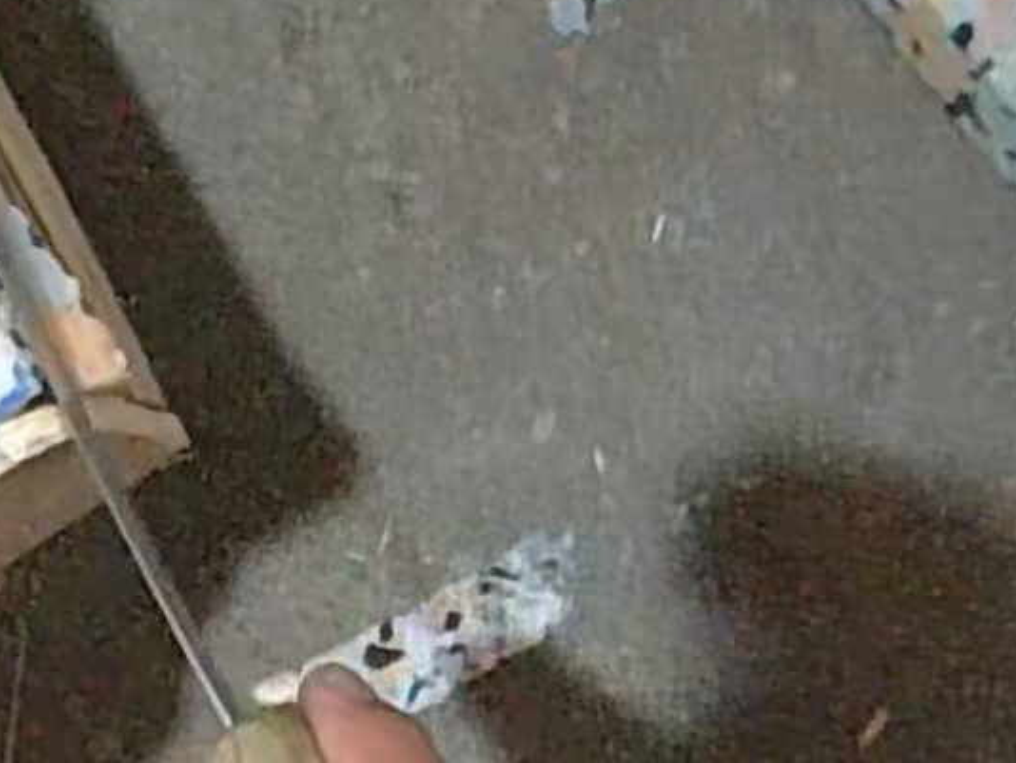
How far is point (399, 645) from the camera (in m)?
0.537
